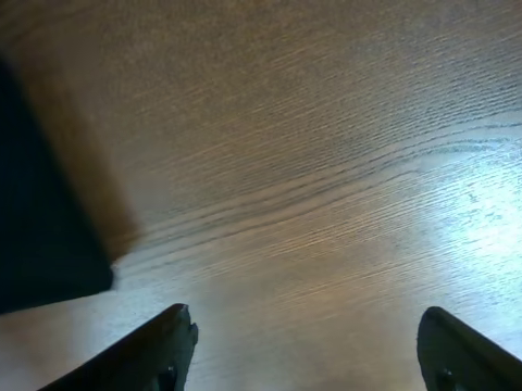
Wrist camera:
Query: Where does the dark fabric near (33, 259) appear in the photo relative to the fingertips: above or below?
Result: The dark fabric near (33, 259) appears above the fingertips in the photo.
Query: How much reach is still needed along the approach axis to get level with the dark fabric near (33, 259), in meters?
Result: Approximately 0.150 m.
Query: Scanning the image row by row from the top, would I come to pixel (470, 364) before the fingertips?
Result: No.
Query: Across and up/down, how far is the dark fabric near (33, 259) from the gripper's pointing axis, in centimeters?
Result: It's 20.9 cm left and 8.5 cm down in the gripper's frame.
